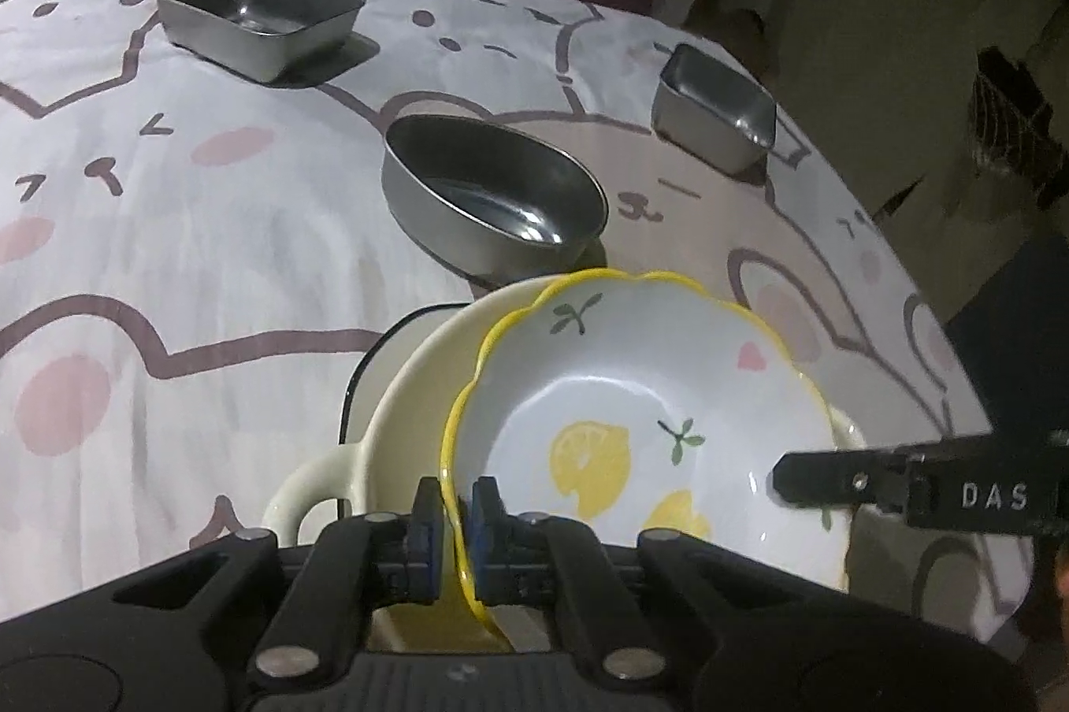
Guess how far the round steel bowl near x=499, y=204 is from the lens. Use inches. 13.1
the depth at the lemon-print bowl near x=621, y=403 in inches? 6.9
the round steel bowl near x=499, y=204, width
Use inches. 4.4
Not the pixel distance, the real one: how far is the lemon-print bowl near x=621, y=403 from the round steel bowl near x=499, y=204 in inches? 7.4
